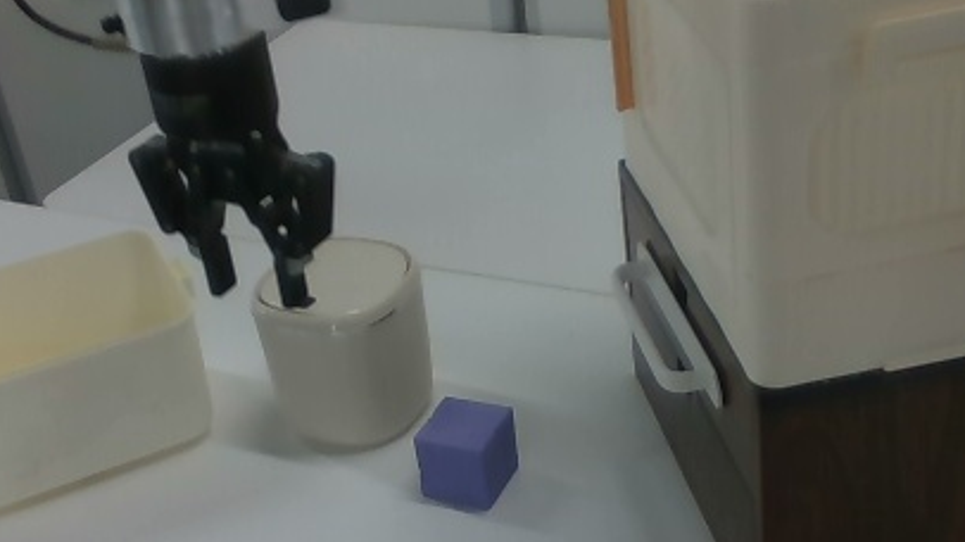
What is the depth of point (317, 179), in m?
0.86
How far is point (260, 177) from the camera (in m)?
0.87
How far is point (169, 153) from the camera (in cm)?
89.4
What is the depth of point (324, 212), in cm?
88.6
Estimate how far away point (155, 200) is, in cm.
92.0
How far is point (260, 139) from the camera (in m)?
0.86
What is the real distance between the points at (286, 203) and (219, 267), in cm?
7.5
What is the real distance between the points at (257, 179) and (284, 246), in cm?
4.5
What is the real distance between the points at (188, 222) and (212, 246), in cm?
2.3
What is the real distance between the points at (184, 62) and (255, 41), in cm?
4.4
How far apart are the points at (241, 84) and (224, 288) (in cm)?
16.3
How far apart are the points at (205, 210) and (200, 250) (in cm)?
3.2
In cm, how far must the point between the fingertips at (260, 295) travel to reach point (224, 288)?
2.7
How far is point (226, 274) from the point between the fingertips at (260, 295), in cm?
2.9
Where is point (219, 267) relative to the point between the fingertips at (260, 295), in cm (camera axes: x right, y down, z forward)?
-2.6, -1.9, 0.1
